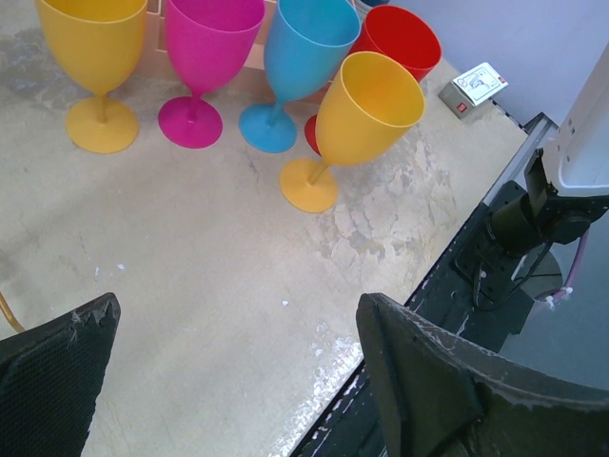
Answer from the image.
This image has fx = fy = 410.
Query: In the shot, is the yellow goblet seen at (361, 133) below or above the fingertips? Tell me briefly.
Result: In the shot, the yellow goblet seen at (361, 133) is above the fingertips.
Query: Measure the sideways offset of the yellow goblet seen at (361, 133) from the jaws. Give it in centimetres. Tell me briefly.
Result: 8.8 cm to the right.
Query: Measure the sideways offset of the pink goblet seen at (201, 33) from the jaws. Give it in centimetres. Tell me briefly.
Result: 4.5 cm to the left.
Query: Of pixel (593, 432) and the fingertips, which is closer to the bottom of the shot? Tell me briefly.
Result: Pixel (593, 432) is closer to the bottom edge than the fingertips.
